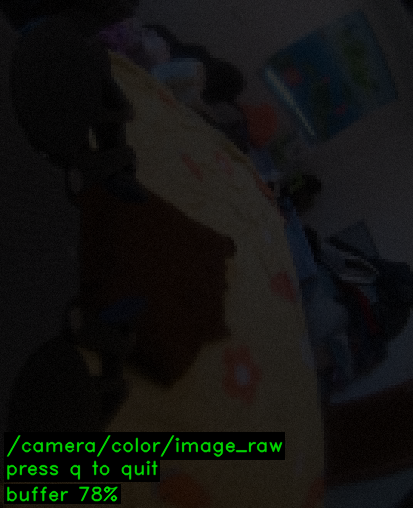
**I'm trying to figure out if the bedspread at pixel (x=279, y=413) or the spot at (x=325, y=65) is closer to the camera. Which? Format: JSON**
{"estimate": "bedspread at pixel (x=279, y=413)"}

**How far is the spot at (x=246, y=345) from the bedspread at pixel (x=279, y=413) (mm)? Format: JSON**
{"estimate_mm": 155}

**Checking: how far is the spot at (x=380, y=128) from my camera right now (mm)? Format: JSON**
{"estimate_mm": 2073}

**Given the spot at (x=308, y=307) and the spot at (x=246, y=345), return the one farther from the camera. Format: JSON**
{"estimate": "spot at (x=308, y=307)"}

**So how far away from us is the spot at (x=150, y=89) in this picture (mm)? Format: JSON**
{"estimate_mm": 572}

